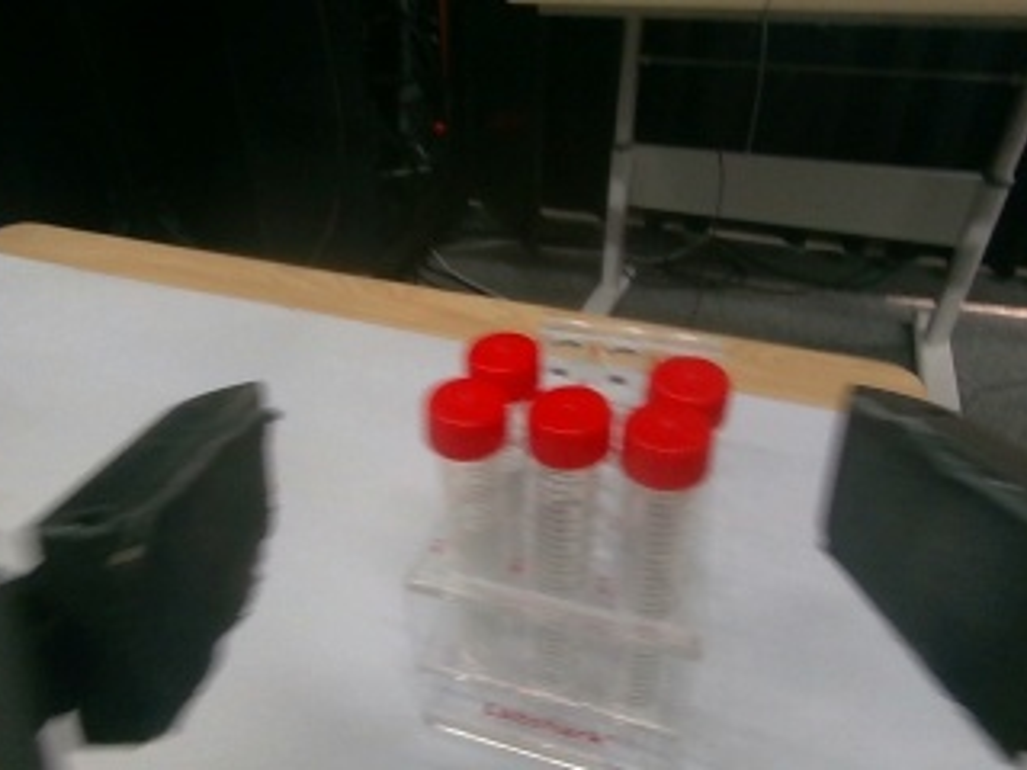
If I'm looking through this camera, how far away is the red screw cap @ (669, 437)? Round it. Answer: 16 centimeters from the camera.
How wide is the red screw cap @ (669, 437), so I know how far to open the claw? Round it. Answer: Around 2 centimeters across.
